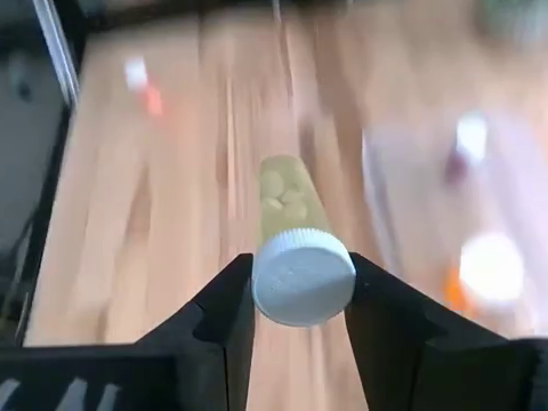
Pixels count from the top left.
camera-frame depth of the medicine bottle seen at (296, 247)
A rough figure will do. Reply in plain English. I'd estimate 9 cm.
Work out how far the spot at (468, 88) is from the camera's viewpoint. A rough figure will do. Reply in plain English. The spot at (468, 88) sits about 44 cm away.
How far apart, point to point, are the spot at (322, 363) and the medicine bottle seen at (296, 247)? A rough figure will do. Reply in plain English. My estimate is 28 cm.
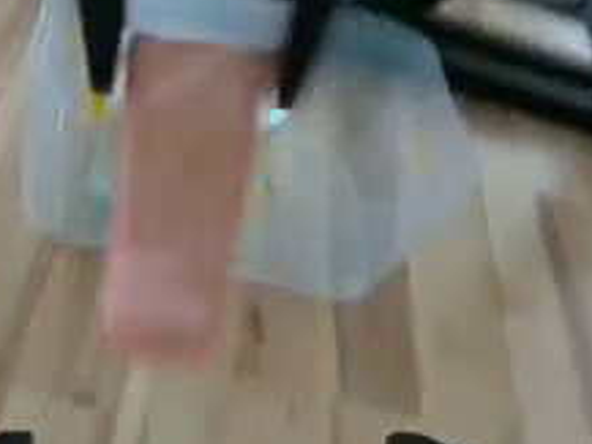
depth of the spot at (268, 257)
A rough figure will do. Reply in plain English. I'd estimate 41 cm.
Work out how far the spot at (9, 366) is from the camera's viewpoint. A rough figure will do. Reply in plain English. The spot at (9, 366) sits about 33 cm away.
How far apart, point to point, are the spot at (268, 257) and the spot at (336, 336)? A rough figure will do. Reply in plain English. My estimate is 5 cm.
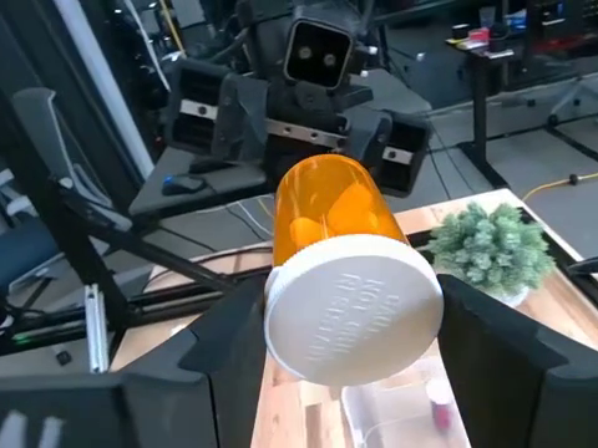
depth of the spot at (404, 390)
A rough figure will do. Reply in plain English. I'd estimate 49 cm.
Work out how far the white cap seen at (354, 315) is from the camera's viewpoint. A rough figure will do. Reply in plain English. The white cap seen at (354, 315) sits about 9 cm away.
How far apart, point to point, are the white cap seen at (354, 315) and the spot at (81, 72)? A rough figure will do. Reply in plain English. My estimate is 348 cm.
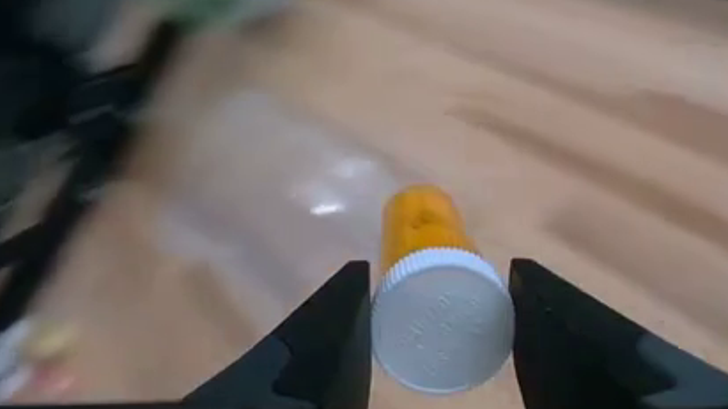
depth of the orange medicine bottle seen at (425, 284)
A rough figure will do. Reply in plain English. I'd estimate 9 cm.
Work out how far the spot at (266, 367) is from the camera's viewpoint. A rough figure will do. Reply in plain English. The spot at (266, 367) sits about 7 cm away.
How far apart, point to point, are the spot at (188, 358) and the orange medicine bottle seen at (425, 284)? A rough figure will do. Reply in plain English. My estimate is 50 cm.
